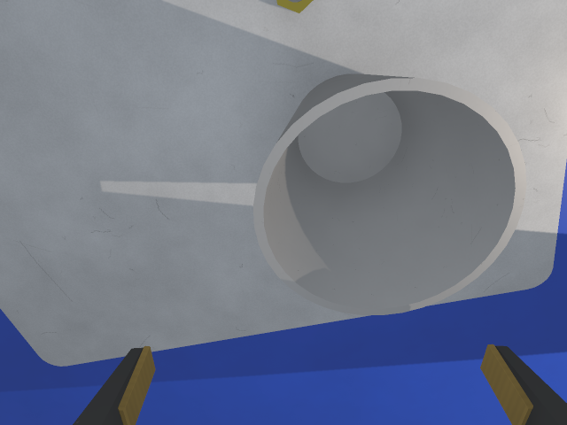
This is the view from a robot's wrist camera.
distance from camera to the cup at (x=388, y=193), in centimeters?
17.2 cm
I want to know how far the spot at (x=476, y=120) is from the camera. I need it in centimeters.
10.4 cm
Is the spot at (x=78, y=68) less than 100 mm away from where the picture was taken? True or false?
False
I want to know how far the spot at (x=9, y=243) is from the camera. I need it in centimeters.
21.6 cm
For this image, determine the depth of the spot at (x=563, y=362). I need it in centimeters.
25.9 cm
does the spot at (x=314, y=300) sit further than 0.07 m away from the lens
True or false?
True
